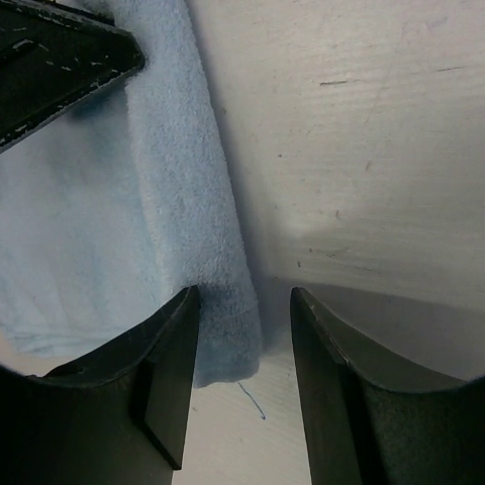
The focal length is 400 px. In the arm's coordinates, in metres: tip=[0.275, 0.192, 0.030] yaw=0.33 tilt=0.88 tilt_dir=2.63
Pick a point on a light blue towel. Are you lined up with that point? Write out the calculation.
Light blue towel: at (103, 214)
Spot straight below the gripper: (277, 281)
Error right in the image ≈ -0.109 m
Error up in the image ≈ 0.017 m
Image right, in the arm's axes = (cos(yaw), sin(yaw)) = (cos(0.33), sin(0.33)) = (0.946, 0.324)
Image up, in the arm's axes = (-sin(yaw), cos(yaw)) = (-0.324, 0.946)
Move = error right × image right + error up × image up = -0.109 × (0.946, 0.324) + 0.017 × (-0.324, 0.946) = (-0.109, -0.019) m
Target = tip + move = (0.275, 0.192) + (-0.109, -0.019) = (0.166, 0.173) m
Distance to move = √((-0.109)² + (-0.019)²) = 0.111 m
Lined up (within 0.02 m)? 0.111 ≥ 0.02, so no
